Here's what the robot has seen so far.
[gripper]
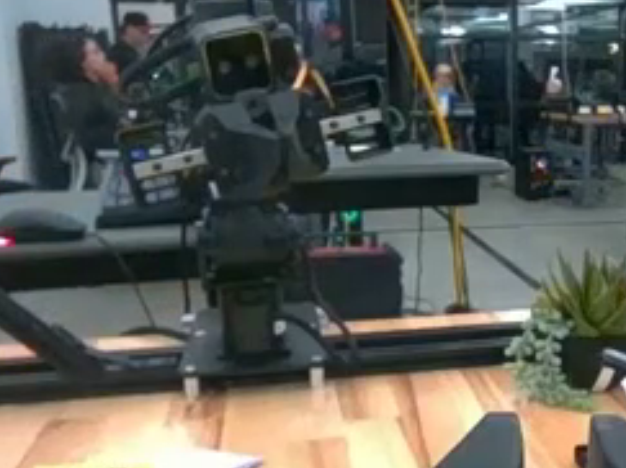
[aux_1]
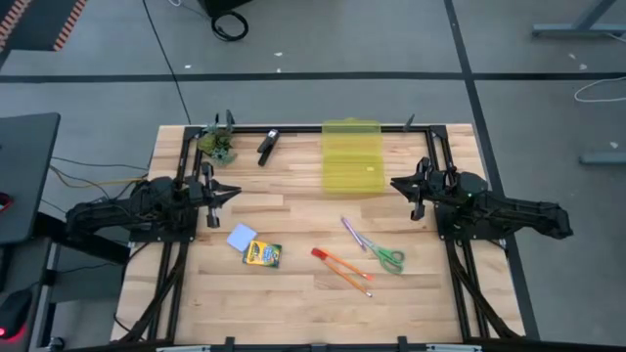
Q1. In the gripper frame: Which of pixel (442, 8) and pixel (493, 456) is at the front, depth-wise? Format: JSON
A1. {"result": "pixel (493, 456)"}

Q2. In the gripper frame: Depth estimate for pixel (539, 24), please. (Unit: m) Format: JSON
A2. {"result_m": 5.18}

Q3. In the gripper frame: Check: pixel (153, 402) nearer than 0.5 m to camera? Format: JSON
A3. {"result": false}

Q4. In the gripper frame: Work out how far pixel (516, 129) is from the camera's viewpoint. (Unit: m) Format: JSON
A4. {"result_m": 5.21}

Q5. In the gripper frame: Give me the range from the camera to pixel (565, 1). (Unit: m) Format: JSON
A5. {"result_m": 5.14}

